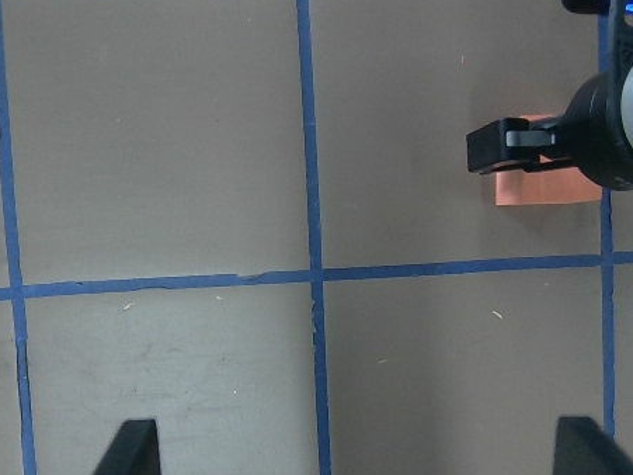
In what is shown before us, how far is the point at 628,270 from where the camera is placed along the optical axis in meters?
0.544

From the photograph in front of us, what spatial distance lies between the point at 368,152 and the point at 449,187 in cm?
7.2

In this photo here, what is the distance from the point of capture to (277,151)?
1.734ft

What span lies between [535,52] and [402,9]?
0.371ft

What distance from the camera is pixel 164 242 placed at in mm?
525

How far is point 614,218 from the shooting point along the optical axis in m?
0.543

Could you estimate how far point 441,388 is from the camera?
0.537 m

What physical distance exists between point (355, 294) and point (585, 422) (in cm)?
39.9

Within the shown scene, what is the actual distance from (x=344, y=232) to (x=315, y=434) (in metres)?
0.168

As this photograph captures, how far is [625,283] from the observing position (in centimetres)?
54.4

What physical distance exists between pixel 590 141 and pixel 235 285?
0.285 m

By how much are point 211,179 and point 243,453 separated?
225 millimetres

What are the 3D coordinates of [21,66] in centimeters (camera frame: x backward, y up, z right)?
(-51.8, 13.3, -23.1)

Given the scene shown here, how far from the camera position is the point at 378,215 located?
0.533m

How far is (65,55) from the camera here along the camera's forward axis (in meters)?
0.519

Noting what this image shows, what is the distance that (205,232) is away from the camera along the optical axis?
1.727ft

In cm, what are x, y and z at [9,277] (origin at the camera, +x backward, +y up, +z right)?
(-51.9, -3.2, -24.5)

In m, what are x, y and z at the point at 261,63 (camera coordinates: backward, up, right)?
(-0.527, 0.137, -0.043)
